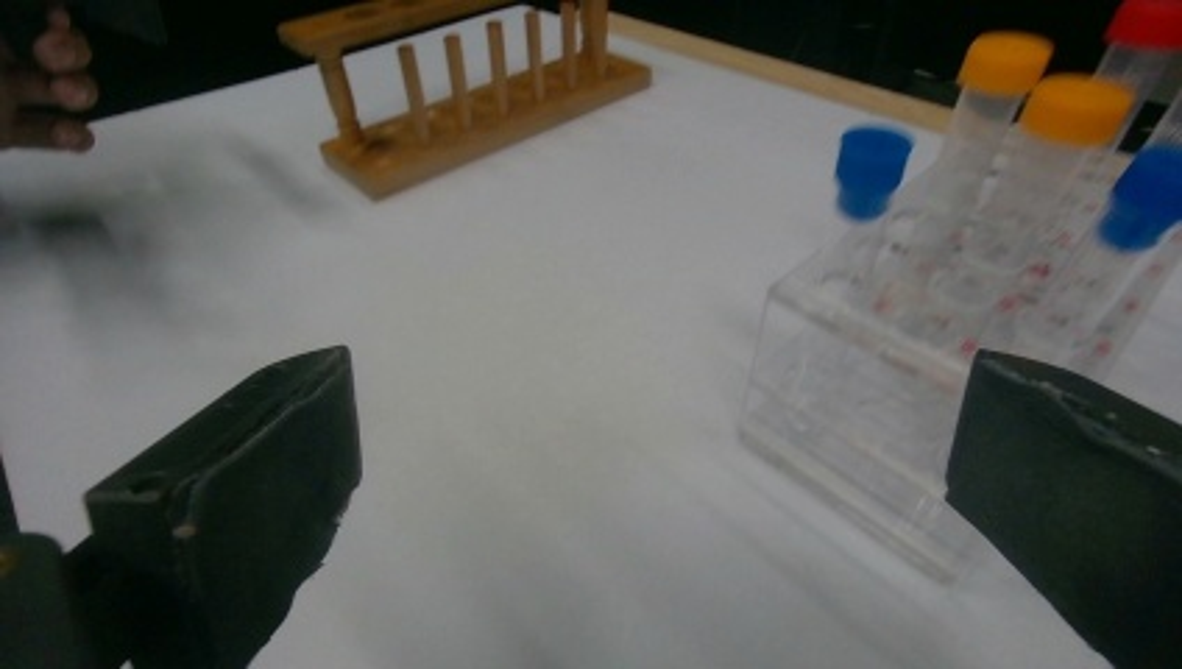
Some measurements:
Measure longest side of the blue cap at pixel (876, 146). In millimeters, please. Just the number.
22

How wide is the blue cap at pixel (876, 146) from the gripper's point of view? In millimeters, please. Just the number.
15

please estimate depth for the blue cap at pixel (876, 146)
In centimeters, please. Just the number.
14.3

